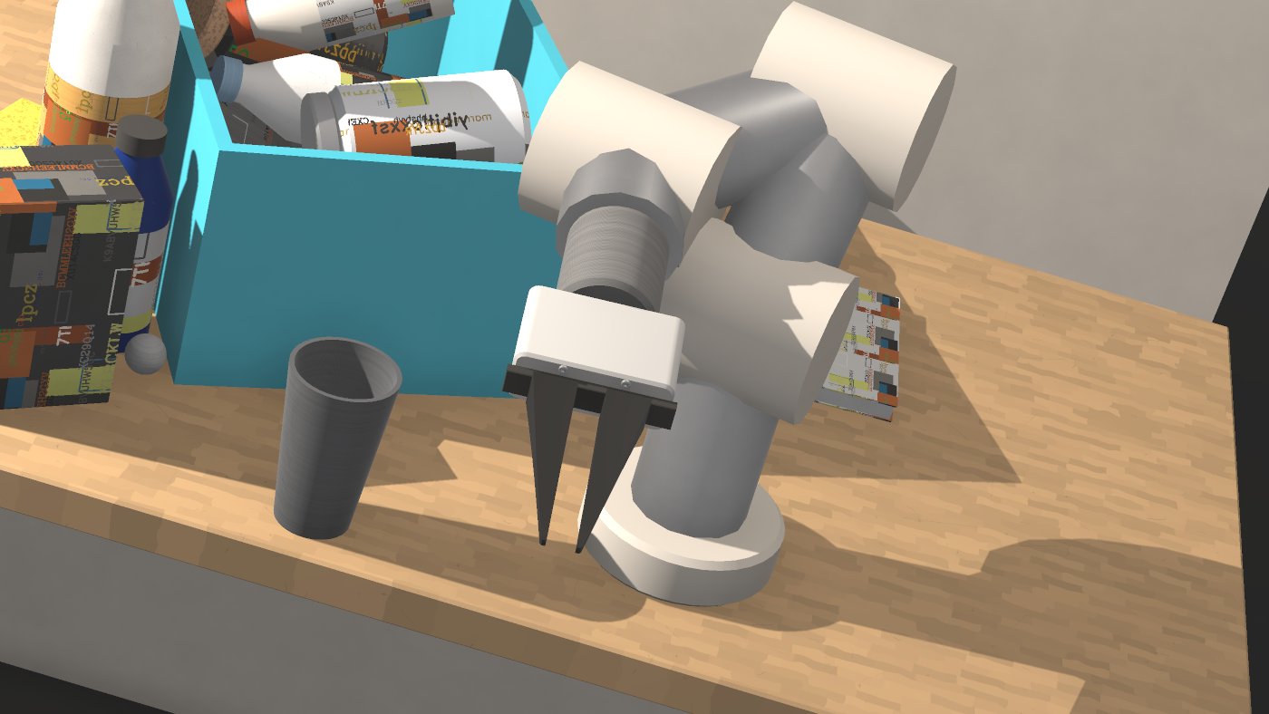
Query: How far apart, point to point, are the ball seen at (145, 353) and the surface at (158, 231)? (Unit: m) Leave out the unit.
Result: 0.08
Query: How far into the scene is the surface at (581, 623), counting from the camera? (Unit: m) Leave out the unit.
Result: 1.66
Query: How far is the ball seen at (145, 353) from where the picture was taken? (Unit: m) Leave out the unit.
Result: 1.75
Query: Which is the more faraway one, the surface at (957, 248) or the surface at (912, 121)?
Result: surface at (957, 248)
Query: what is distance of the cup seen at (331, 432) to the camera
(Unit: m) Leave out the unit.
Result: 1.62
